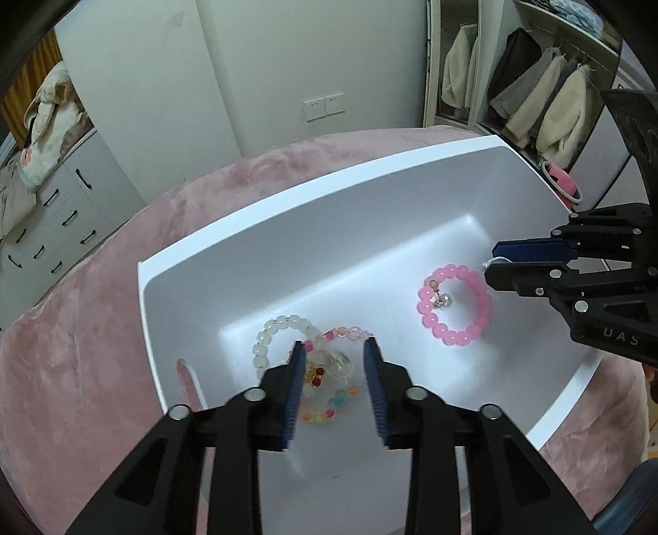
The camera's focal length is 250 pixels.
Of the spot at pixel <402, 332> and the spot at pixel <211, 391>, the camera is closer to the spot at pixel <211, 391>.
Of the spot at pixel <232, 165> and the spot at pixel <411, 366>, the camera is closer to the spot at pixel <411, 366>.
Of the spot at pixel <477, 424> and the spot at pixel <447, 378>, the camera is closer to the spot at pixel <477, 424>.
The distance from the camera to the spot at pixel <285, 327> comes out to twenty centimetres.
The spot at pixel <477, 424> lies at a distance from the spot at pixel <232, 165> of about thirty-four centimetres.
